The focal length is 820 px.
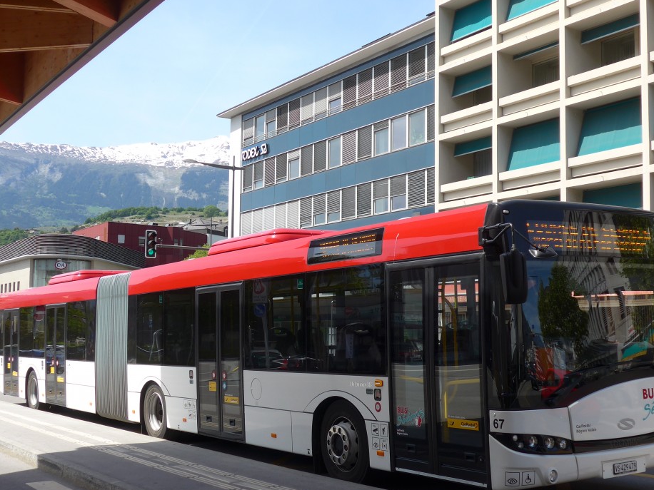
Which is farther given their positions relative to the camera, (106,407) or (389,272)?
(106,407)

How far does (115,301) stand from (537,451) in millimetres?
10336

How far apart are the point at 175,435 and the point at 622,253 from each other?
876cm

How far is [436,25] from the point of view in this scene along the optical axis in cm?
3785

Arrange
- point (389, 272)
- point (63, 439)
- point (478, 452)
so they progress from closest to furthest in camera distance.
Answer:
point (478, 452) → point (389, 272) → point (63, 439)

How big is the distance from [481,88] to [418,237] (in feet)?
95.3

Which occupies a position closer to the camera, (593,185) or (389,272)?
(389,272)

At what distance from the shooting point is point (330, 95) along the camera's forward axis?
45.1m

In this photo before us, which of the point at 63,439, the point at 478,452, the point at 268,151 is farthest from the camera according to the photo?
the point at 268,151

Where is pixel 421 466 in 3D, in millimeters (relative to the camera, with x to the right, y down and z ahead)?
(941, 2209, 8112)

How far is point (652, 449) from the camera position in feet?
25.4

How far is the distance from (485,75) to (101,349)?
2467 centimetres

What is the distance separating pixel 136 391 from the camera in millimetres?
14612

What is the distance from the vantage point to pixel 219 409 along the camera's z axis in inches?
470

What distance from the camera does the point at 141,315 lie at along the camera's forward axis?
14.6 m

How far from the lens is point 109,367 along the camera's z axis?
15670 millimetres

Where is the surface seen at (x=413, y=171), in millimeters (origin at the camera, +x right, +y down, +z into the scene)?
(4107, -3473, 39071)

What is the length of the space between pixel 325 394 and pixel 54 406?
13.2 metres

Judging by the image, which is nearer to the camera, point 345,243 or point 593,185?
point 345,243

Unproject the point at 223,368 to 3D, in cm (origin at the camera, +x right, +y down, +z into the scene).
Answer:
(-150, 179, 1189)

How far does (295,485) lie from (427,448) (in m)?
1.39

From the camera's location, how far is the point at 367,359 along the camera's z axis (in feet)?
29.7

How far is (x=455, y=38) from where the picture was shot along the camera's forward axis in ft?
123
